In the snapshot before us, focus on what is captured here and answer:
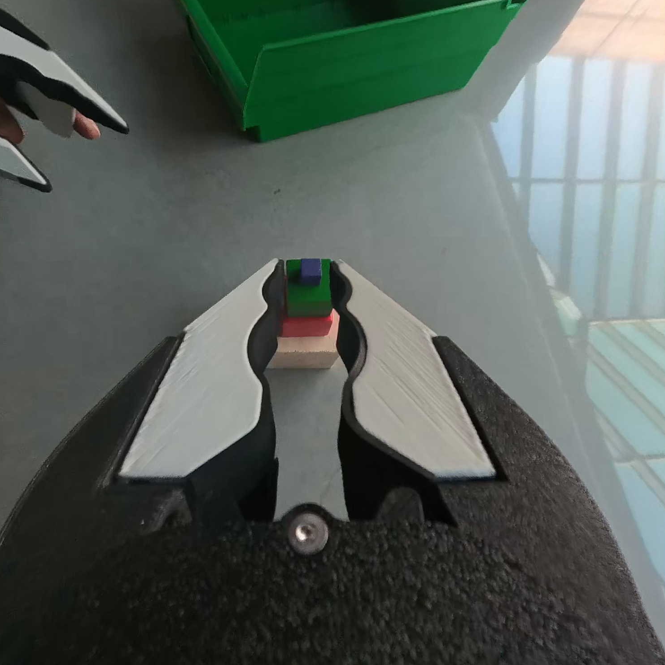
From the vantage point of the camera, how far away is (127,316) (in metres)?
0.268

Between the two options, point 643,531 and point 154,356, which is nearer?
point 154,356

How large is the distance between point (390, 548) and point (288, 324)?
0.168 m

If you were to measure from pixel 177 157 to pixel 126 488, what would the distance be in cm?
34.0

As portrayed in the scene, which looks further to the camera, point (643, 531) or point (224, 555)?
point (643, 531)

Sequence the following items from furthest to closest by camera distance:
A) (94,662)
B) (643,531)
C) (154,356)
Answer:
1. (643,531)
2. (154,356)
3. (94,662)

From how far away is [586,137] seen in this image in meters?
0.418

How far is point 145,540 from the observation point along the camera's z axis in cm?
5.2

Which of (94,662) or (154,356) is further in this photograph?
(154,356)

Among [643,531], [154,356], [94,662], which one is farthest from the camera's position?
[643,531]

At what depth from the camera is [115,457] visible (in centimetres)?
6.6

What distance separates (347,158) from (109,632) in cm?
37.6

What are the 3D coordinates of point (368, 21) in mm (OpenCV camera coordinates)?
(43, -396, 422)

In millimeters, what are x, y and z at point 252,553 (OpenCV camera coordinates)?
(-11, 29, 52)

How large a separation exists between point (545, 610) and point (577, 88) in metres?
0.594

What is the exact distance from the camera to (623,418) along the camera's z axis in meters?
0.314

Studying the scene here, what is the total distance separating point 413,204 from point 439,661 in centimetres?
34.9

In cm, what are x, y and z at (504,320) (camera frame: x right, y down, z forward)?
(14.7, -1.4, 32.4)

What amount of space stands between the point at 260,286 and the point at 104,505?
71 mm

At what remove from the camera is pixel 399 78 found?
1.120 feet

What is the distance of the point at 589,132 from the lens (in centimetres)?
42.1

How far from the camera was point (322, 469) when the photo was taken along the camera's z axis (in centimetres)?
26.2

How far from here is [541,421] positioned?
0.989ft
